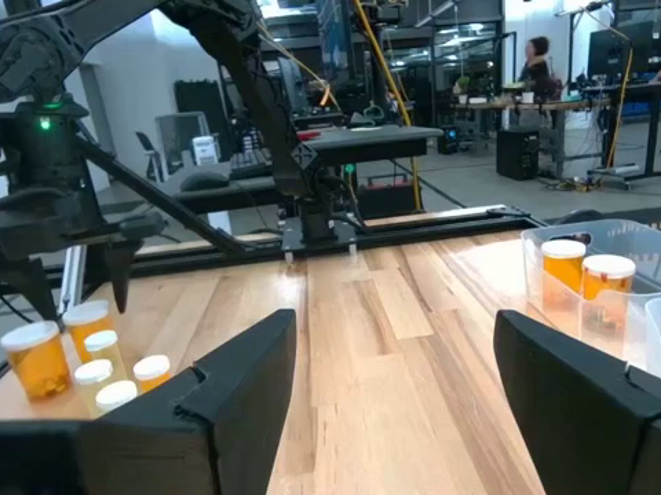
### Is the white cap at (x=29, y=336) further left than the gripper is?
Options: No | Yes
Yes

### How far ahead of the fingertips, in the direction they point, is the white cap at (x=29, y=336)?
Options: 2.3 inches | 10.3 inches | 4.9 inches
10.3 inches

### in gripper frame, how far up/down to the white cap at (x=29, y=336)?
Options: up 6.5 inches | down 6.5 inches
down 6.5 inches

